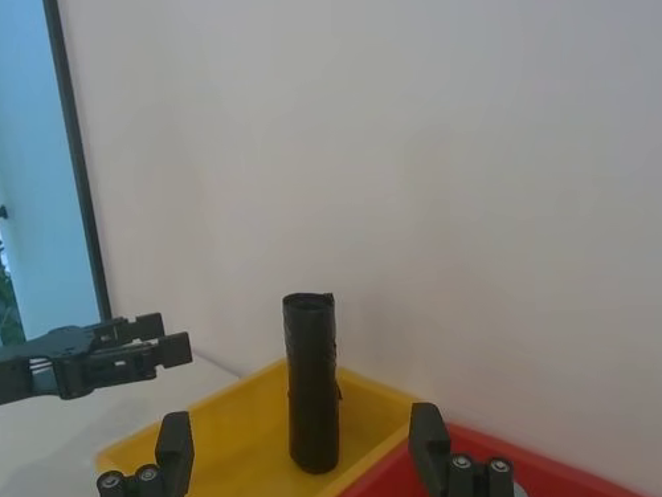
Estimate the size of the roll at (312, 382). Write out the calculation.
Real size ≈ 16.2 cm
Edge pixels: (308, 294), (317, 474)
Apparent size = √((317 − 308)² + (474 − 294)²) = 180 px
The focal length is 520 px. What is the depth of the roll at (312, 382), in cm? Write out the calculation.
Distance from the camera = focal length × real size / apparent size = 520 × 16.2 / 180 = 46.8 cm
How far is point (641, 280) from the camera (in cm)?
31.6
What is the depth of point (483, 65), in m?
0.35
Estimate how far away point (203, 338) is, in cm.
70.6
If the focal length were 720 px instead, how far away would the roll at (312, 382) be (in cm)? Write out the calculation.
Distance from the camera = focal length × real size / apparent size = 720 × 16.2 / 180 = 64.8 cm
